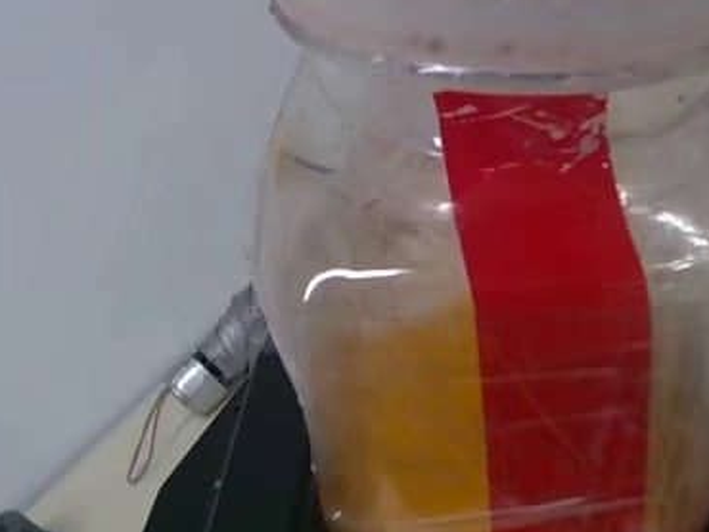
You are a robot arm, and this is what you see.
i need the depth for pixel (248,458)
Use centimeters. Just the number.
6.5
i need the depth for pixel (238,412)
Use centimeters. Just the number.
7.0
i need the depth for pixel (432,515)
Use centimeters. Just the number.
6.2
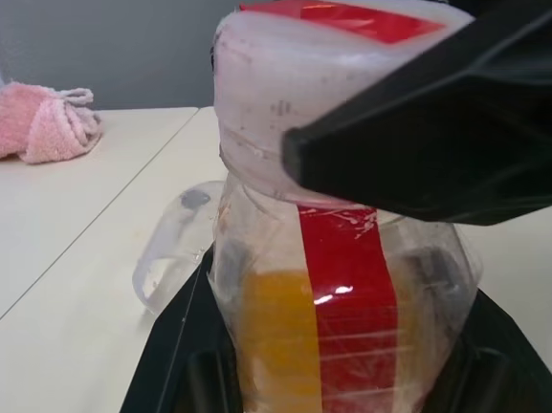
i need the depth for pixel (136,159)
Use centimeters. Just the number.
44.6
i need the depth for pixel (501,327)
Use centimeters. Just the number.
6.0
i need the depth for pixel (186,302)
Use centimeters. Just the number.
6.6
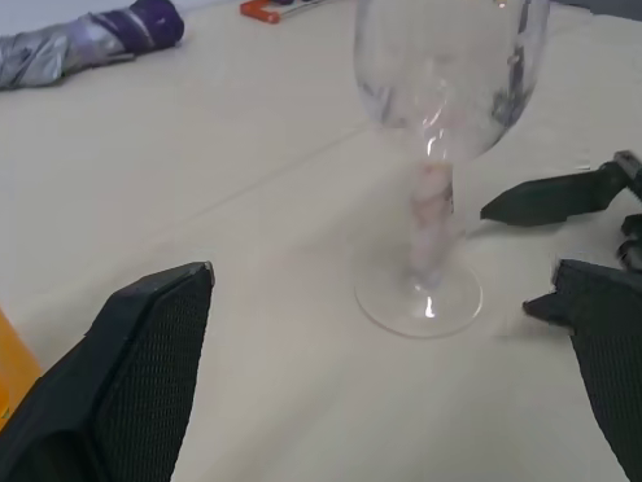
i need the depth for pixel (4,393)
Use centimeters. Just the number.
16.3
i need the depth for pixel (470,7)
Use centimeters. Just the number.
15.6
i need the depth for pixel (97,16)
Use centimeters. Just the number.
50.1
